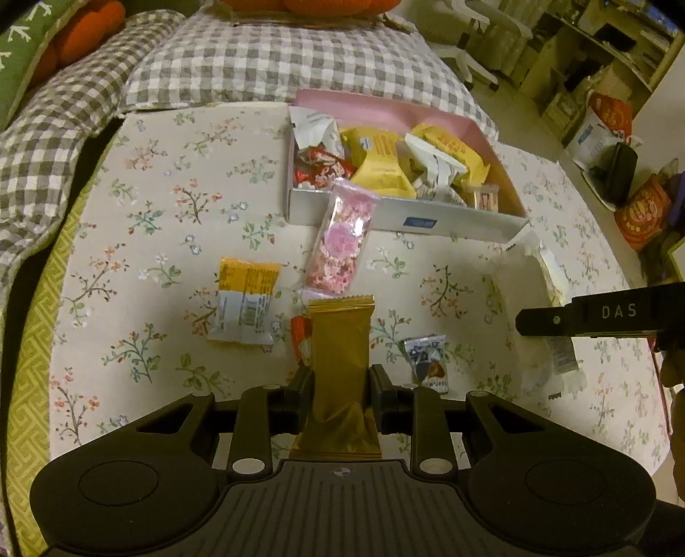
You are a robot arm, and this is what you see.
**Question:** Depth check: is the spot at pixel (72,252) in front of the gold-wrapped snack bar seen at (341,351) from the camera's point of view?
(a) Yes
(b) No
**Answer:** b

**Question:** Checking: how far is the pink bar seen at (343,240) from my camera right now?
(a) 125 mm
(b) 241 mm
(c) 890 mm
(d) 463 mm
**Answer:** b

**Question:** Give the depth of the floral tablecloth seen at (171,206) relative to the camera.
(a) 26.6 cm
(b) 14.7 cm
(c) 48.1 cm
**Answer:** a

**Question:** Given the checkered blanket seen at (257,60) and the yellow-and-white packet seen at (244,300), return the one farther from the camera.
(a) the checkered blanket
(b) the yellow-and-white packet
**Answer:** a

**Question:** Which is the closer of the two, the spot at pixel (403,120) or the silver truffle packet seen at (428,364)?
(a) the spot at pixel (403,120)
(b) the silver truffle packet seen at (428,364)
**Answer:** b

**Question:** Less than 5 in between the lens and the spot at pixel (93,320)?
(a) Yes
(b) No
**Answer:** b

